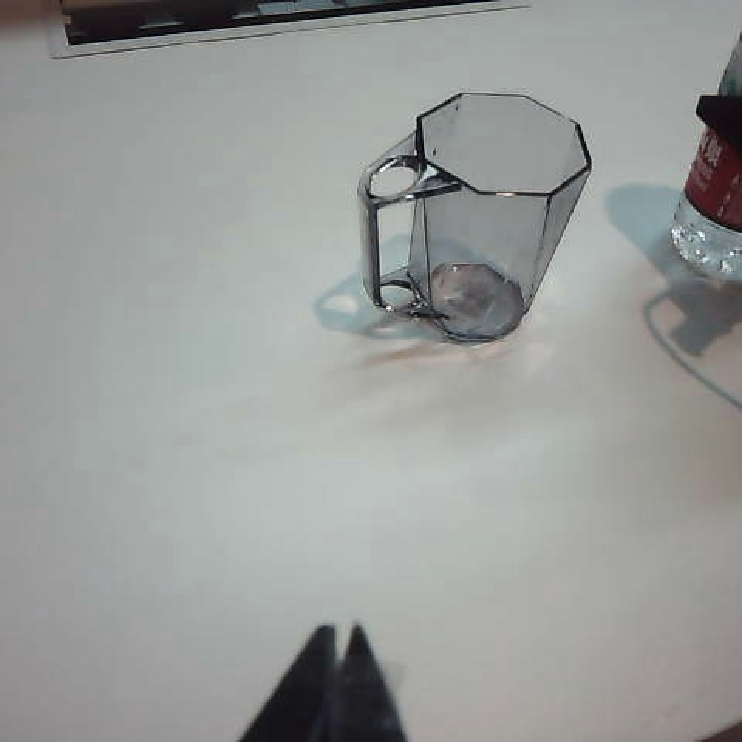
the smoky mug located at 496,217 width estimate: 9.8 cm
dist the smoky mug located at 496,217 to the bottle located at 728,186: 14.9 cm
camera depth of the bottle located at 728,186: 37.3 cm
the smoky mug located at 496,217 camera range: 30.8 cm
